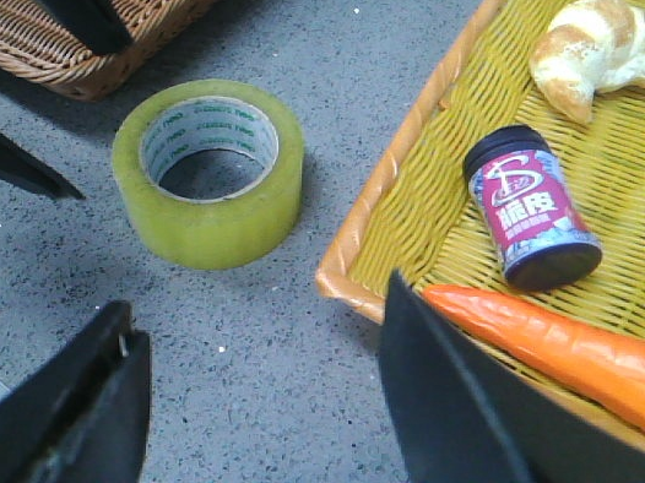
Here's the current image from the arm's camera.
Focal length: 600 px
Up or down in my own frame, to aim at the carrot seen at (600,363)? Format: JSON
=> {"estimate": "down"}
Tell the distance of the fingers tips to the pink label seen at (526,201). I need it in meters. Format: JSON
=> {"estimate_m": 0.237}
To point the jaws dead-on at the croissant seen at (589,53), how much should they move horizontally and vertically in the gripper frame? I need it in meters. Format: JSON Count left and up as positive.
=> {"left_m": -0.206, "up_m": 0.009}
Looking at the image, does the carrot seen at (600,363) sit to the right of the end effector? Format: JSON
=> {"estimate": true}
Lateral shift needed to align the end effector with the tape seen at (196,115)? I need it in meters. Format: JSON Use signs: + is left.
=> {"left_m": 0.038}
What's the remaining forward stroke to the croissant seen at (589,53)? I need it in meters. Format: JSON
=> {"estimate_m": 0.283}
